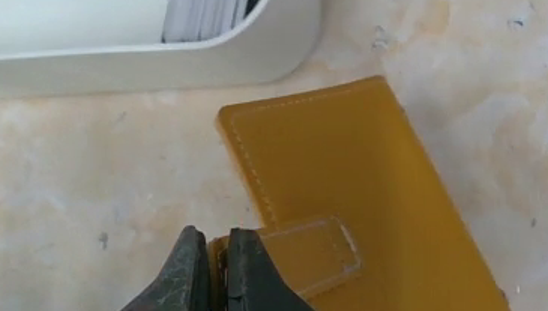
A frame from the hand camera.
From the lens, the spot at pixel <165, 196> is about 33 cm away.
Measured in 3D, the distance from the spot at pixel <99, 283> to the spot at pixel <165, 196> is 6 cm.
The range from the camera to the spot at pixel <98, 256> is 34 cm.
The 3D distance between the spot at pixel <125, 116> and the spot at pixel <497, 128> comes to 18 cm.
